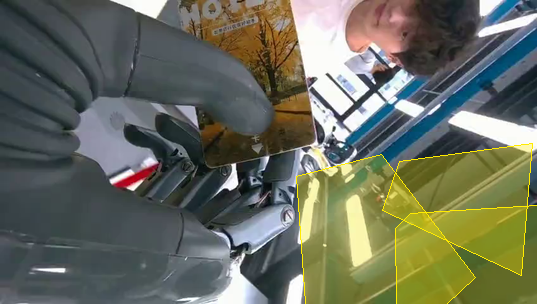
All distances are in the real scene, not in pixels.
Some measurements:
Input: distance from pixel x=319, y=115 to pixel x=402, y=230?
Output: They're about 1.10m apart.
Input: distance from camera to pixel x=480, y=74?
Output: Looks like 3.25m.
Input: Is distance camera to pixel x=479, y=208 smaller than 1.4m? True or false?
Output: false
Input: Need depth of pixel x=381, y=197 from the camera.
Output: Its depth is about 2.14m.
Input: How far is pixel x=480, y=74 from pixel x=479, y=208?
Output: About 2.08m apart.
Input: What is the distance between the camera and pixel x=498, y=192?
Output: I'd say 1.94m.
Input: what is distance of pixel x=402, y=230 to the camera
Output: Maybe 2.09m.
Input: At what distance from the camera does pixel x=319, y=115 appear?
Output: I'd estimate 1.94m.
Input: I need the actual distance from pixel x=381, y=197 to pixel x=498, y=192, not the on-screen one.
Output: Straight line: 0.79m.
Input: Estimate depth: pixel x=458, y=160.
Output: 2.95m.
